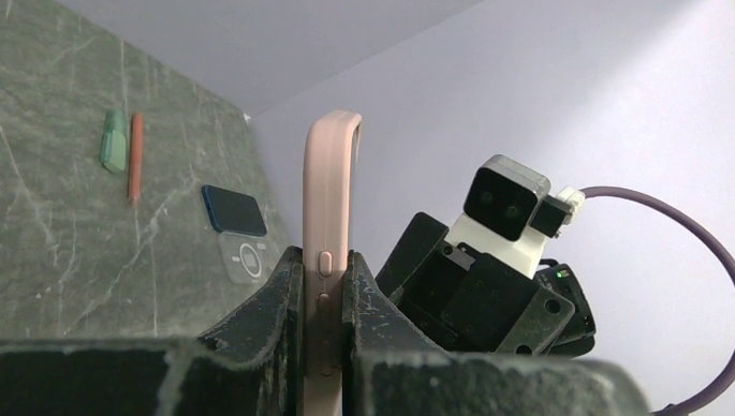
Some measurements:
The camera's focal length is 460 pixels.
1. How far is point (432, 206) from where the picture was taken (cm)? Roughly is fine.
87 centimeters, roughly.
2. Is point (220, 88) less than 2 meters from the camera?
yes
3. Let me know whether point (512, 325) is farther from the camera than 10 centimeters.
yes
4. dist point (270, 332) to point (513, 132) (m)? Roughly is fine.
Approximately 0.84 meters.
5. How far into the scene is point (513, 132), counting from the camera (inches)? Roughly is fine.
Its depth is about 34 inches.
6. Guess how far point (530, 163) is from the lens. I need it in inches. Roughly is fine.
About 33 inches.
